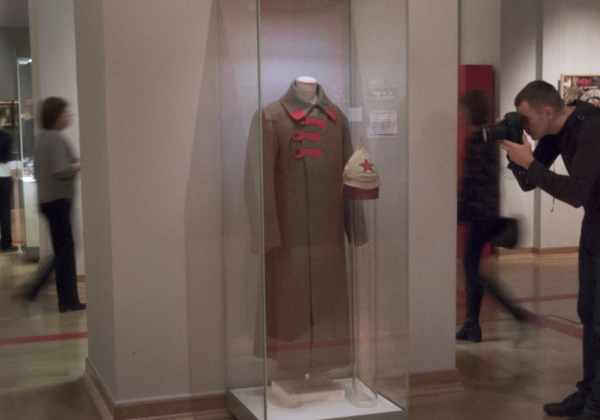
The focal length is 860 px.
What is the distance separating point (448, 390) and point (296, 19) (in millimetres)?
2181

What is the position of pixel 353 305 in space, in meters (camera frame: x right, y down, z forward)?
(0.24, 0.43, 3.84)

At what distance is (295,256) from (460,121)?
4.06 metres

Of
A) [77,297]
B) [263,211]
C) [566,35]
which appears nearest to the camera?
[263,211]

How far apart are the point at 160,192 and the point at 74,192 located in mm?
2692

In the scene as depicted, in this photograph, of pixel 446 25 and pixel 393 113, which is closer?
pixel 393 113

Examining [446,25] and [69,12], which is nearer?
[446,25]

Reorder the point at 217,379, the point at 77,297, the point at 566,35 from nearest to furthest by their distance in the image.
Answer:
the point at 217,379 < the point at 77,297 < the point at 566,35

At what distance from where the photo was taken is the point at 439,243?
4564mm

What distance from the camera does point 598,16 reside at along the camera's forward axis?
9.02 m

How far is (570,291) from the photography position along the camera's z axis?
7371 millimetres

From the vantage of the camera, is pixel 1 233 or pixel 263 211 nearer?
pixel 263 211

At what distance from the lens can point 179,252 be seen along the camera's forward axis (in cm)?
418

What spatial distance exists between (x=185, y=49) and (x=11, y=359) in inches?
99.4

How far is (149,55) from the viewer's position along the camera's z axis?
406cm

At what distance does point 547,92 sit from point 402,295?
1147mm

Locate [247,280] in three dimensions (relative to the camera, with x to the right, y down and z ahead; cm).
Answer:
(-24, 32, 390)

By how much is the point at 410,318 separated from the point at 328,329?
2.86ft

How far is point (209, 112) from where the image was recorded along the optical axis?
13.7 ft

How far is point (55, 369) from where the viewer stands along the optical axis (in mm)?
5200

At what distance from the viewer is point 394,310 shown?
3.87m

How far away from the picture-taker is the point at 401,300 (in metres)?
3.86

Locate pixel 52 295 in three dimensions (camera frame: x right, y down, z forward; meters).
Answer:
(-2.13, 0.74, 7.48)
